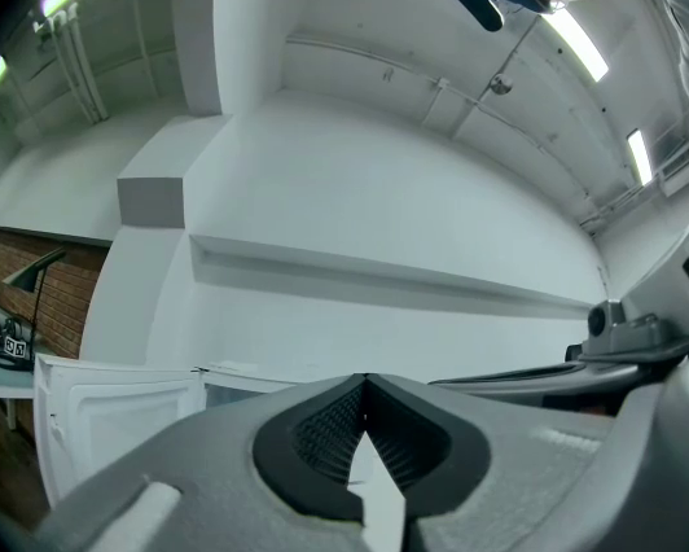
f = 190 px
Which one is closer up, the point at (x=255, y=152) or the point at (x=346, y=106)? the point at (x=255, y=152)
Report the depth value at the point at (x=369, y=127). ~129.4 centimeters
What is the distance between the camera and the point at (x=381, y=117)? ~142.4 centimeters
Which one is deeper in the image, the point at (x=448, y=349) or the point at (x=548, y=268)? the point at (x=548, y=268)
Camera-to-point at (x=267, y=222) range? ~79.3 centimeters
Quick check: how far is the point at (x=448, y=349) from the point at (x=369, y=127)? ~162.1 centimeters
